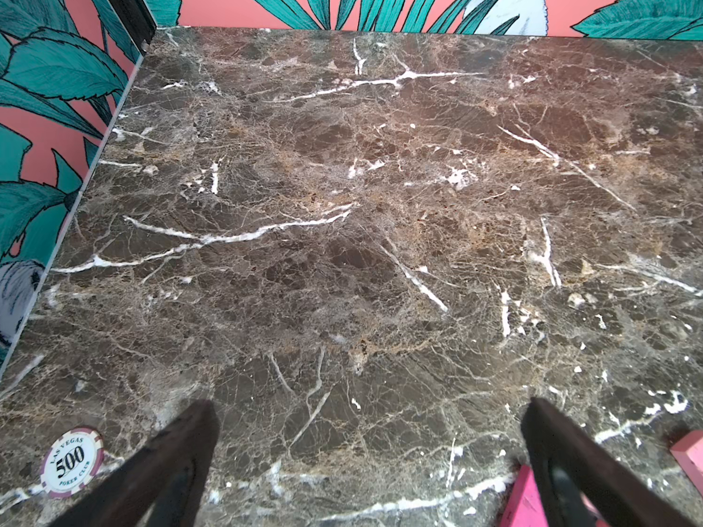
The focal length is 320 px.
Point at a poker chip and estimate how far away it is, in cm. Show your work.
Position in the image: (72, 462)
Opposite edges: (53, 443), (90, 480)
Span in the image = √((90 - 53)² + (480 - 443)²) = 52 px
Real span ≈ 4.0 cm
Depth = focal length · real span / span in the image = 320 · 4.0 / 52 = 24.6 cm
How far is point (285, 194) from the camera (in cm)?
33.8
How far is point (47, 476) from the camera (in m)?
0.23
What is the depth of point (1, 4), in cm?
30.1
